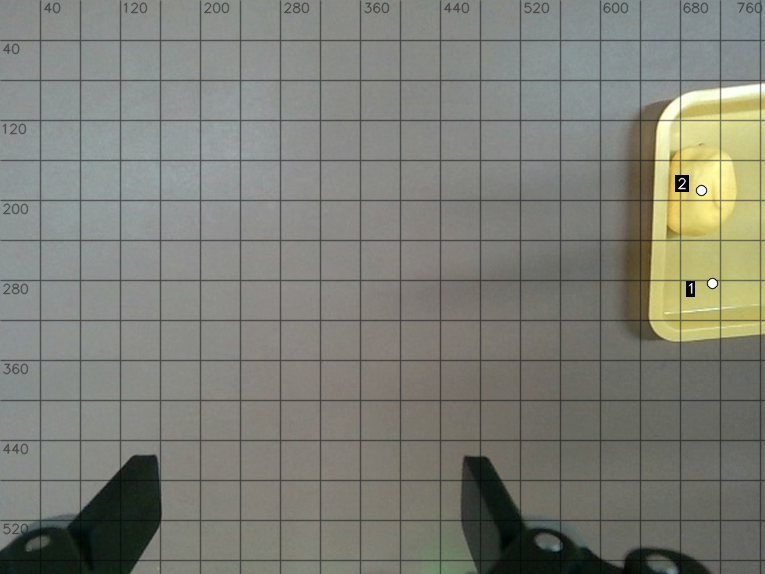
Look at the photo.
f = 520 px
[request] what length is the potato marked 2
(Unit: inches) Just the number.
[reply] 3.5
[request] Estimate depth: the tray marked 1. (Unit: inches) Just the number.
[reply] 22.2
